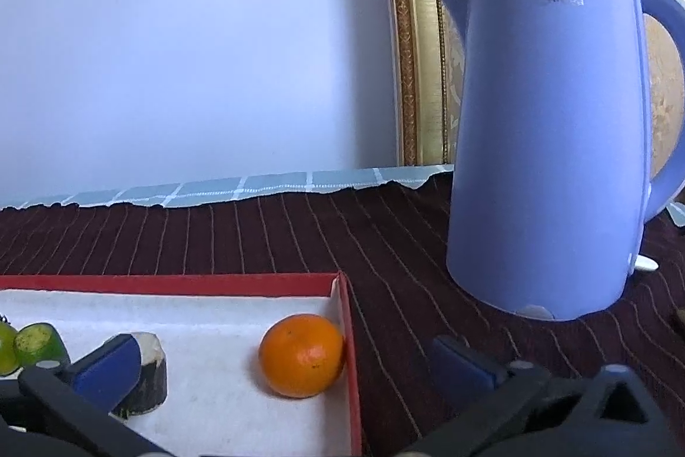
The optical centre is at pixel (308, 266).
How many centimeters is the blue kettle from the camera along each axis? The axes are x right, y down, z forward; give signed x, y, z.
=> (15.6, -1.8, 22.2)
